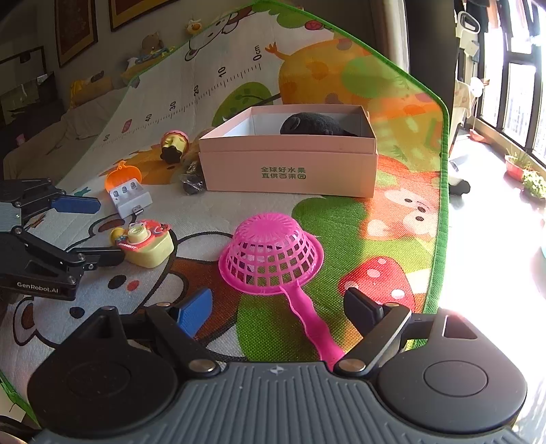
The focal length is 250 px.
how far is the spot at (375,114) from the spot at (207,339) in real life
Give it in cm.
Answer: 46.3
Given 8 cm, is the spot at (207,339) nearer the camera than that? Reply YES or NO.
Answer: NO
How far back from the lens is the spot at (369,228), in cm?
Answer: 22.8
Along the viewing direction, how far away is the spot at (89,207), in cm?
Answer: 21.3
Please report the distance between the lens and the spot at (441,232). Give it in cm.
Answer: 21.1
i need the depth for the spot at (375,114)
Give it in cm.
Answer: 42.5
